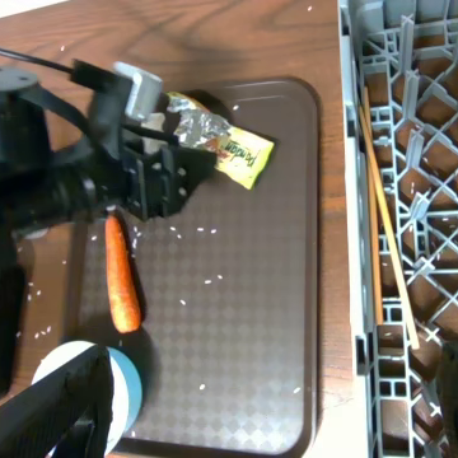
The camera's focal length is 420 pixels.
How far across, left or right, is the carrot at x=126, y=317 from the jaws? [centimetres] 16.5 to the left
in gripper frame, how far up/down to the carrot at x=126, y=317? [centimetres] 20.3 down
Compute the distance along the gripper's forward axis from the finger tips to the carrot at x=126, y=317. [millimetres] 292
